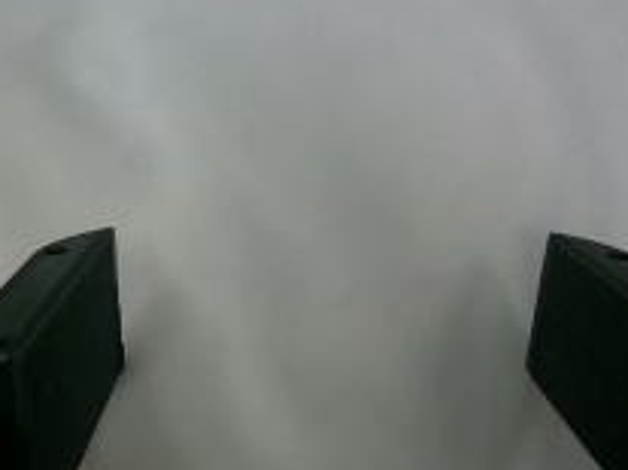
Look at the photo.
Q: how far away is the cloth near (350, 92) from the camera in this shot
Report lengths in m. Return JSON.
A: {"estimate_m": 0.142}
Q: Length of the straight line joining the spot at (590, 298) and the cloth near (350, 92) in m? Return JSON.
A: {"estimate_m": 0.074}
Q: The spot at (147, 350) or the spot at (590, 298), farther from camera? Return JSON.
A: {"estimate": "spot at (147, 350)"}
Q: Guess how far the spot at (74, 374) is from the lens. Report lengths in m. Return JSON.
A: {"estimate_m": 0.073}
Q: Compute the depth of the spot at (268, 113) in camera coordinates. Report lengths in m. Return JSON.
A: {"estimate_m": 0.138}
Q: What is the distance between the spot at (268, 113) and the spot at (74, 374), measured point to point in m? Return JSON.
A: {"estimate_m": 0.079}
